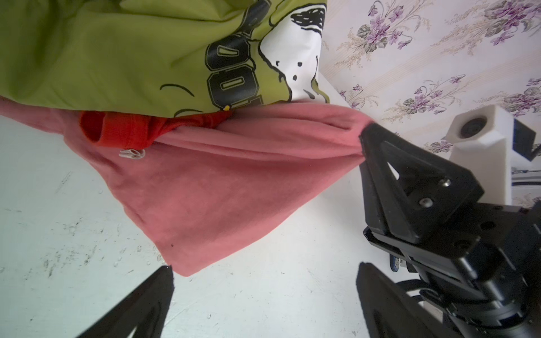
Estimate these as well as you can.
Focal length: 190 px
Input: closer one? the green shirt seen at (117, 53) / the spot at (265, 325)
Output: Comparing how far the green shirt seen at (117, 53) and the spot at (265, 325) are from the camera, the nearer is the green shirt seen at (117, 53).
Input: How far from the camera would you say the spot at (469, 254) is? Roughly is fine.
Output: The camera sees the spot at (469, 254) at a depth of 11 centimetres.
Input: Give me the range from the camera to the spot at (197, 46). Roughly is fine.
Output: By my estimate, the spot at (197, 46) is 17 centimetres from the camera.
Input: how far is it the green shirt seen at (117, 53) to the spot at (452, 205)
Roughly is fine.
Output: The green shirt seen at (117, 53) and the spot at (452, 205) are 27 centimetres apart.
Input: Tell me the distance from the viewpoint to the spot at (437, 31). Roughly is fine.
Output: In this image, the depth of the spot at (437, 31) is roughly 36 centimetres.
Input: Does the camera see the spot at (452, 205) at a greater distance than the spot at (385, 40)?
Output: No
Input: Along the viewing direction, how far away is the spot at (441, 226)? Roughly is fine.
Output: The image puts the spot at (441, 226) at a depth of 13 centimetres.
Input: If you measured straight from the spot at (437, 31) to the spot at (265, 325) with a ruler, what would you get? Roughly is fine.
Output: Taking depth into account, the spot at (437, 31) and the spot at (265, 325) are 56 centimetres apart.
